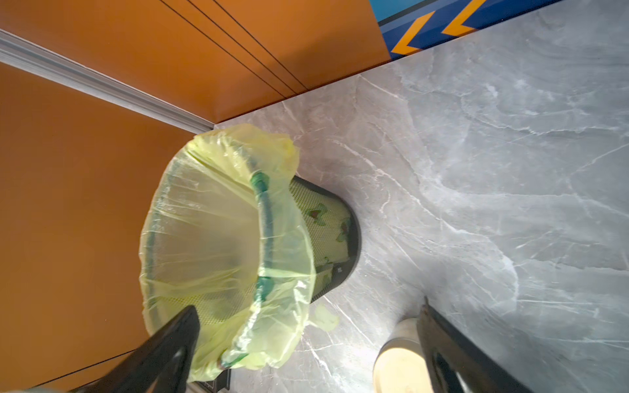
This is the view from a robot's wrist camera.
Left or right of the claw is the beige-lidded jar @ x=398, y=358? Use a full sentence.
The lateral correction needed for the beige-lidded jar @ x=398, y=358 is to the right.
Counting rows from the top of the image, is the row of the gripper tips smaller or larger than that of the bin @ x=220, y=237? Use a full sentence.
The row number is larger for the gripper tips.
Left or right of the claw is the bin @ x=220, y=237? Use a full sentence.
The lateral correction needed for the bin @ x=220, y=237 is to the left.
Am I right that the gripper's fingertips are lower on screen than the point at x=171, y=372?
No.
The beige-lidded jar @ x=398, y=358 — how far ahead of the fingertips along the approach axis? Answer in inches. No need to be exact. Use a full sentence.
Only counting the approach direction, the beige-lidded jar @ x=398, y=358 is forward of the fingertip plane by 3 in.
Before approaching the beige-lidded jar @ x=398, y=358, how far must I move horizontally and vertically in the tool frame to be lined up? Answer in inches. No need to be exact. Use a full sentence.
To center the beige-lidded jar @ x=398, y=358 on the tool axis, the gripper moves 4 in right and 7 in down.
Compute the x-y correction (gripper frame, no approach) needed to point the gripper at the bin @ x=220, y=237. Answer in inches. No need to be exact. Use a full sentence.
To center the bin @ x=220, y=237 on the tool axis, the gripper moves 6 in left and 5 in down.
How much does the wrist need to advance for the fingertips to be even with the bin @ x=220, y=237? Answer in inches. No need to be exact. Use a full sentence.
Along the tool axis, the bin @ x=220, y=237 sits beyond the tool tip by 9 in.
